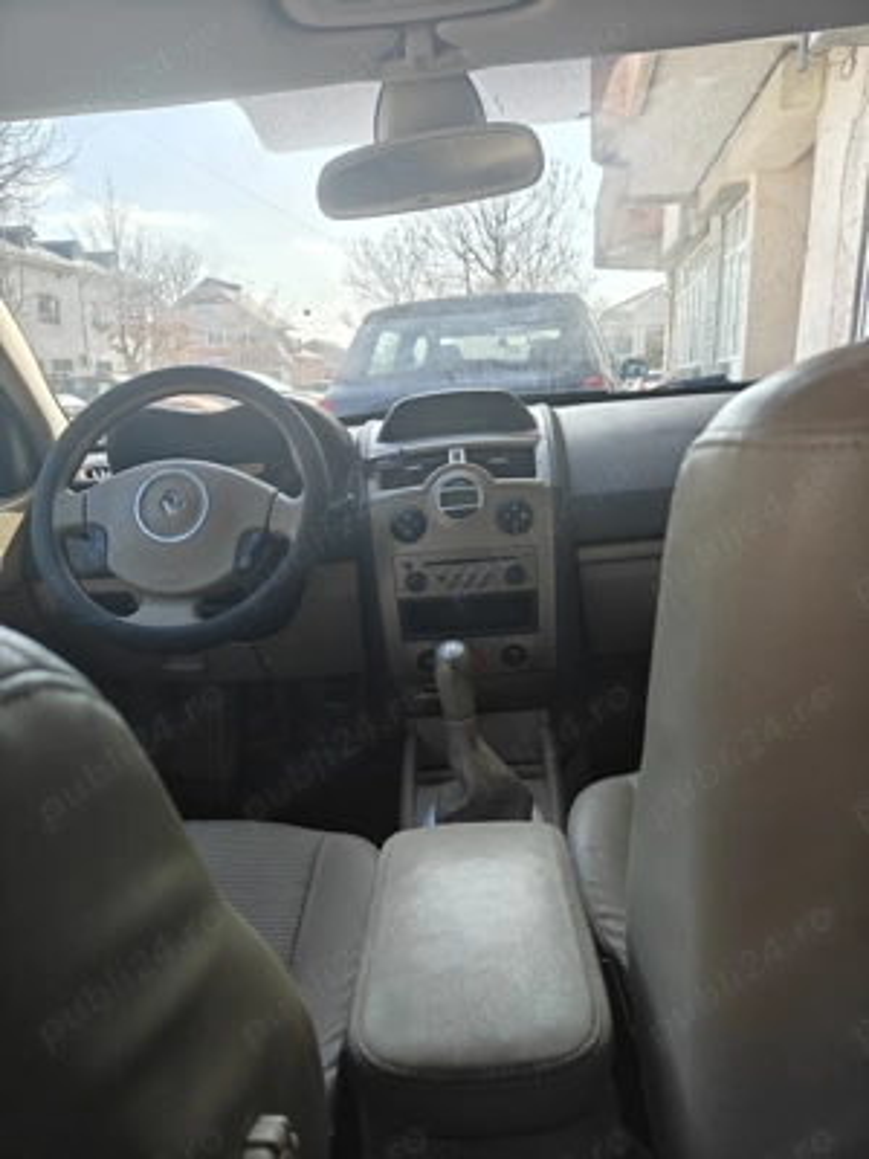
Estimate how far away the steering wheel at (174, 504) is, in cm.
102.7
